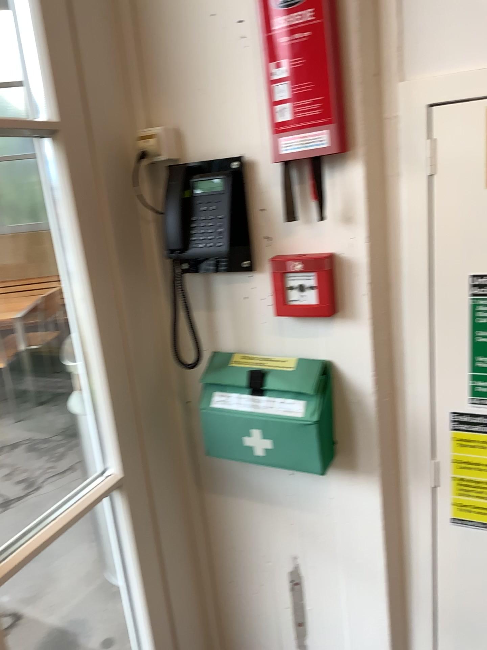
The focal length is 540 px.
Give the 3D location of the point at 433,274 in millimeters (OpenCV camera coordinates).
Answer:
(393, -89, 1108)

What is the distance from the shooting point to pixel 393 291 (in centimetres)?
116

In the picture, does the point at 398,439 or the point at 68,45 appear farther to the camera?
the point at 398,439

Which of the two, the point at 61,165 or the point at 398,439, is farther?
the point at 398,439

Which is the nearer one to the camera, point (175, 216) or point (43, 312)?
point (175, 216)

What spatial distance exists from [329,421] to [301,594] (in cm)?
54

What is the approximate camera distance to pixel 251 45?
1107mm

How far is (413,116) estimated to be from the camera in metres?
1.04

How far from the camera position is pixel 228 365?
1287mm

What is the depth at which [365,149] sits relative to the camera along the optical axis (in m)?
1.07

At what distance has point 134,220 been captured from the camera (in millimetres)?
1270

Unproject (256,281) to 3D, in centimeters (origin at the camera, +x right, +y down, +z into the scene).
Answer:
(3, -8, 125)

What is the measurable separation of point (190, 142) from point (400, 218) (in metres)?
0.50

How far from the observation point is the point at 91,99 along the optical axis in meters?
1.14

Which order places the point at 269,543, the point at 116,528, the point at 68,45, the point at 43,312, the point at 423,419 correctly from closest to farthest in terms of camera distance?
the point at 68,45, the point at 423,419, the point at 116,528, the point at 269,543, the point at 43,312

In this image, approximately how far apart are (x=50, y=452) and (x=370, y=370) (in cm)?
111

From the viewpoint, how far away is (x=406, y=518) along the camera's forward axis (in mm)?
1288

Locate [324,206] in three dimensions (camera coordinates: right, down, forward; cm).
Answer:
(17, -23, 113)

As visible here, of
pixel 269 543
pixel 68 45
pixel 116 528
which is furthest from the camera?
pixel 269 543

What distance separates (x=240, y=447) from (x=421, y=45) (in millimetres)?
935

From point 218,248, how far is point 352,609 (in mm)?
981

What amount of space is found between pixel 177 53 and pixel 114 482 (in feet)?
3.23

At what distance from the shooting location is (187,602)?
151 cm
